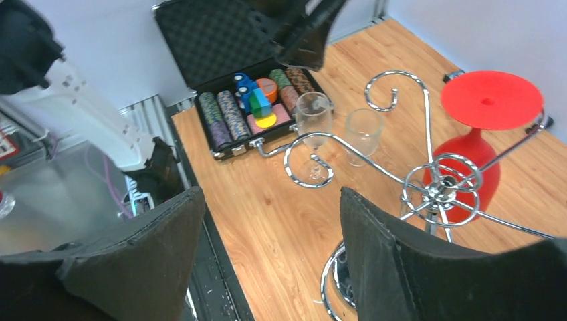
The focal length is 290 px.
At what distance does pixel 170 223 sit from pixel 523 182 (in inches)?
26.70

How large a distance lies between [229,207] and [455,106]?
0.451m

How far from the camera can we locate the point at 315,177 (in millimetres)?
604

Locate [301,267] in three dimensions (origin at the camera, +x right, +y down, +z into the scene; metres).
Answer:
(0.038, 0.194, 0.514)

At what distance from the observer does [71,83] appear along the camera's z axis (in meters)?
0.367

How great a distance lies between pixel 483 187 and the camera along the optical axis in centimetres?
30.9

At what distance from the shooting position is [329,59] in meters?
0.796

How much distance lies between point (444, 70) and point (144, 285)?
83.3 cm

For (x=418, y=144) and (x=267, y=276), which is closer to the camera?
(x=267, y=276)

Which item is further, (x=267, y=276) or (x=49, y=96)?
(x=267, y=276)

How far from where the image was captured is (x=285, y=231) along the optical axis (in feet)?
1.812

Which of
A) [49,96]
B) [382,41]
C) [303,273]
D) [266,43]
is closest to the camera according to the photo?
[266,43]

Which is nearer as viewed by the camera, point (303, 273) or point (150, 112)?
point (303, 273)

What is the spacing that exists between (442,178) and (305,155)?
0.428 m

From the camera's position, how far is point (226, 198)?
0.604 meters

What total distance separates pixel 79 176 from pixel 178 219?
710 mm

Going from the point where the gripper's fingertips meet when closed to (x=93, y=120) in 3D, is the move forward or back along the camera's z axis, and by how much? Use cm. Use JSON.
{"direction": "forward", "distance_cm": 24.8}

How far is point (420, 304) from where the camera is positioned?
0.062m

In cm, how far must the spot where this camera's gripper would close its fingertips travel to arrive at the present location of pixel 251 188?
46.7

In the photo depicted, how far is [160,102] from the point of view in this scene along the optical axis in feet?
2.580

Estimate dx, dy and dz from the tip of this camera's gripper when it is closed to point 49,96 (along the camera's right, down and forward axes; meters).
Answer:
(-0.279, -0.094, 0.200)

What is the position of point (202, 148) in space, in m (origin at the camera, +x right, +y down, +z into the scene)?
(-0.186, -0.025, 0.681)

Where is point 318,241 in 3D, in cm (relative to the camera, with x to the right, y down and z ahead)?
(7.1, 15.5, 53.5)

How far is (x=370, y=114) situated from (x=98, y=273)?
0.536 m

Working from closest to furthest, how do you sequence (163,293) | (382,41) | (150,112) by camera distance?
(163,293) → (150,112) → (382,41)

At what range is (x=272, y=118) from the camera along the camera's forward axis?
668mm

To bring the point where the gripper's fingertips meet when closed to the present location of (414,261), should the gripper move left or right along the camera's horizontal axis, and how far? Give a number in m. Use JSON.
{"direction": "right", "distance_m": 0.035}
